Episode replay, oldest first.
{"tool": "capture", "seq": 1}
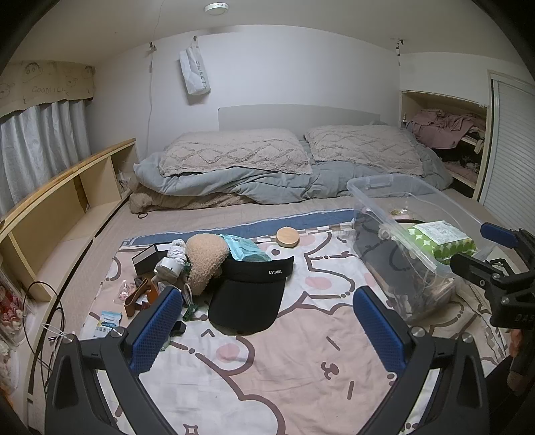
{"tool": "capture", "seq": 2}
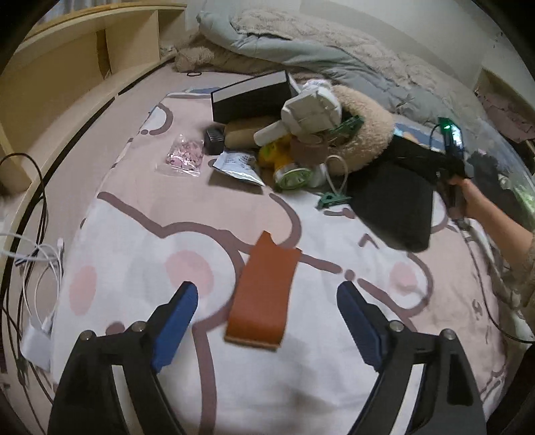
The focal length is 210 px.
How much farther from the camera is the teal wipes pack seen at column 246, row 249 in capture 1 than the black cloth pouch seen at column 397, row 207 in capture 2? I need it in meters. 0.274
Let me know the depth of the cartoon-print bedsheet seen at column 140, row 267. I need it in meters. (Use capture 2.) 0.155
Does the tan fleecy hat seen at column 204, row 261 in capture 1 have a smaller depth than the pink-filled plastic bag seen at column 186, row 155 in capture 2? No
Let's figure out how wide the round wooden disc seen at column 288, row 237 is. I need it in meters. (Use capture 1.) 0.069
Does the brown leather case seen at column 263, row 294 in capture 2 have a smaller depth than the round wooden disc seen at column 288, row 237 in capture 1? Yes
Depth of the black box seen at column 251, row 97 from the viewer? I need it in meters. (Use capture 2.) 0.222
